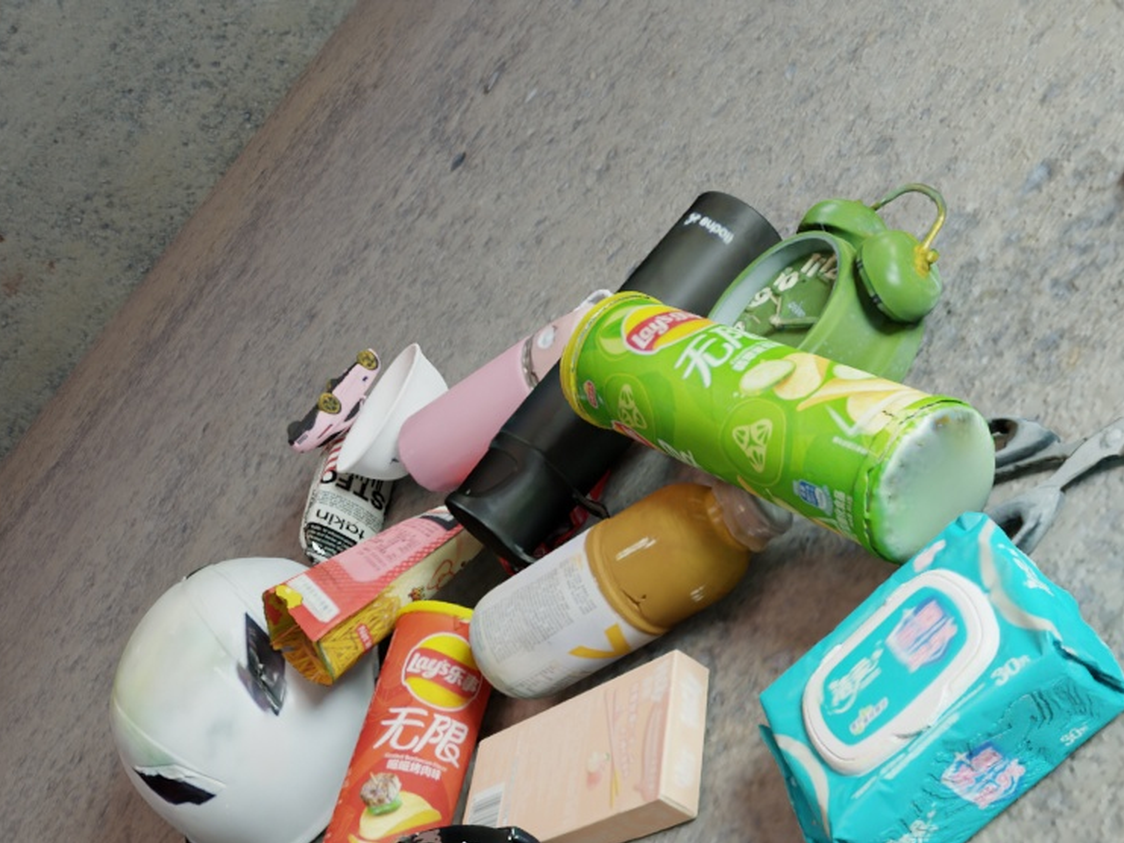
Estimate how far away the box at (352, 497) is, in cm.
114.6
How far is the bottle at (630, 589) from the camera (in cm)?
73.2
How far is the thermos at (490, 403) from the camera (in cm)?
97.7
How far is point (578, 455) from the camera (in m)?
0.78
